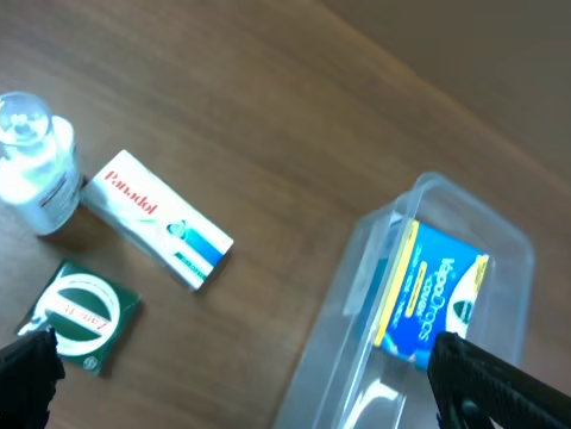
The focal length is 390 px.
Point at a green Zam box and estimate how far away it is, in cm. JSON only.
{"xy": [85, 305], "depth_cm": 27.4}
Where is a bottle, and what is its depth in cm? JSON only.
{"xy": [37, 178], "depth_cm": 21.8}
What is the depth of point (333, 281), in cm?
37.0
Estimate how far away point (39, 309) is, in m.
0.265
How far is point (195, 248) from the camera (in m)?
0.312
